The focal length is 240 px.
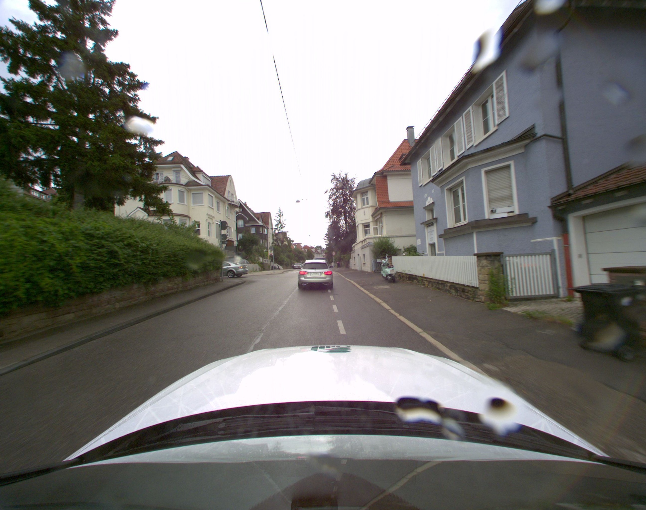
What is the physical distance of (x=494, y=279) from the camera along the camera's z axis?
6.18 meters

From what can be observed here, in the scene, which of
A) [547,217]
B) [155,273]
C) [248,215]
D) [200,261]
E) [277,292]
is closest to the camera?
[547,217]

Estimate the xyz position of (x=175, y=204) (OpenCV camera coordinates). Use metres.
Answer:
(-17.81, -5.64, 28.34)

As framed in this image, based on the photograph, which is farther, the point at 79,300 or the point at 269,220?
the point at 269,220

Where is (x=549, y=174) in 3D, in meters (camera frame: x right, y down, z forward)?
(6.07, -2.15, 6.61)

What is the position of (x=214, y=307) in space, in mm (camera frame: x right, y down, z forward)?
(-3608, 1700, 7697)

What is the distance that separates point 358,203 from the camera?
84.1ft

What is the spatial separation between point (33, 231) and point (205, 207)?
88.1 ft

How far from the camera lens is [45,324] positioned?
539cm

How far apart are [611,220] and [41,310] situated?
517 inches

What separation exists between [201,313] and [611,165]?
39.8ft

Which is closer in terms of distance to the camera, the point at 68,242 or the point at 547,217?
the point at 68,242

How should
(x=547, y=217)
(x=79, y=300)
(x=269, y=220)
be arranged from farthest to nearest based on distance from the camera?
(x=269, y=220) → (x=547, y=217) → (x=79, y=300)

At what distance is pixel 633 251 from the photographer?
5.32 metres

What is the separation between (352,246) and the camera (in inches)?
1210

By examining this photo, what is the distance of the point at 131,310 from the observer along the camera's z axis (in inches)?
281

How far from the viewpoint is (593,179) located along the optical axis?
21.6 feet

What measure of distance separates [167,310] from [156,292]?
242 centimetres

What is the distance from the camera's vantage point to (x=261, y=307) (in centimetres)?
741

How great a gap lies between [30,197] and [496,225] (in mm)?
13676

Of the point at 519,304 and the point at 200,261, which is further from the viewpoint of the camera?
the point at 200,261

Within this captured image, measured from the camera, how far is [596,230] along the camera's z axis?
6006 mm

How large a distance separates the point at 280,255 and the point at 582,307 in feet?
194
